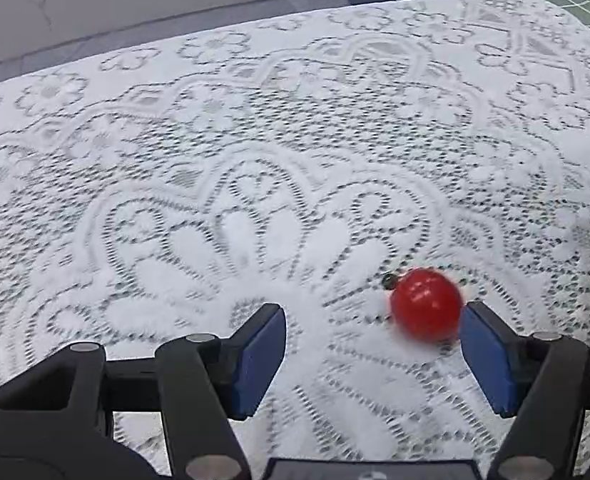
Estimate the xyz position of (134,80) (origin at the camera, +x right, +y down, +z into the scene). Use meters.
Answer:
(-0.124, -0.117, 0.379)

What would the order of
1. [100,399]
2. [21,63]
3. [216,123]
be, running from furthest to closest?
1. [21,63]
2. [216,123]
3. [100,399]

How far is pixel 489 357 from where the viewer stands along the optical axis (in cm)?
11.5

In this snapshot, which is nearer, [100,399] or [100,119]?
[100,399]

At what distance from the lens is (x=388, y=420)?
0.201 meters

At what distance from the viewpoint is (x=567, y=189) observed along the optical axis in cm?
29.0

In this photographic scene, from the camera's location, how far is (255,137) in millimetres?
327

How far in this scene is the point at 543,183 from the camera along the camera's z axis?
293mm

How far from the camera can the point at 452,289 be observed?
0.216 meters

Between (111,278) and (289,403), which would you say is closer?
(289,403)

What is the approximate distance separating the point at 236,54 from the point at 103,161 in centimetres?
15.2

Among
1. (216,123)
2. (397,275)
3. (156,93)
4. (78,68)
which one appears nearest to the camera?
(397,275)

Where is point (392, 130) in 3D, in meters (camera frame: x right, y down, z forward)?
(0.062, -0.070, 0.332)

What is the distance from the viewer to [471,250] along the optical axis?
260 millimetres

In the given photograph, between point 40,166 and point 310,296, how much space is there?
7.71 inches

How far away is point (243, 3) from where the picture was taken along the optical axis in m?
1.459

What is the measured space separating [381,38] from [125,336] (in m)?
0.324

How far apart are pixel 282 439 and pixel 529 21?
466mm

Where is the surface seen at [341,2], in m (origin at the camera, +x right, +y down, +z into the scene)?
(0.126, -0.710, 1.485)

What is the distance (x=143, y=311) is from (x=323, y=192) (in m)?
0.118

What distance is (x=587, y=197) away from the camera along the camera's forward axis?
28.5 cm

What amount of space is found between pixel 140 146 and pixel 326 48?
18.0cm
